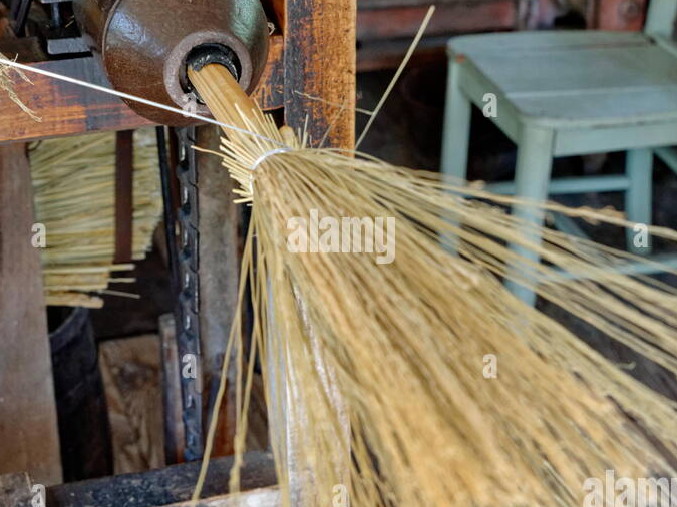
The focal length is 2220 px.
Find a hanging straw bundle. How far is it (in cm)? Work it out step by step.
Position in the image: (91, 212)
Endpoints: (77, 306), (102, 133)
Span in pixels = sqrt((102 - 77)**2 + (306 - 133)**2) = 175 px
True span ~ 22.0 cm
Distance from the camera = focal length * true span / span in pixels = 2220 * 22.0 / 175 = 279.1 cm
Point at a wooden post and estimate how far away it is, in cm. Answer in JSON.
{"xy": [332, 121], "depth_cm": 213.1}
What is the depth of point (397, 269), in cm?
182.8
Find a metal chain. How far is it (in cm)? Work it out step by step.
Position in the image: (188, 295)
Endpoints: (188, 125), (193, 459)
Span in pixels = sqrt((193 - 188)**2 + (459 - 125)**2) = 334 px
True span ~ 35.7 cm
Distance from the camera = focal length * true span / span in pixels = 2220 * 35.7 / 334 = 237.3 cm
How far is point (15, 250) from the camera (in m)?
2.547
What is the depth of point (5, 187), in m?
2.519
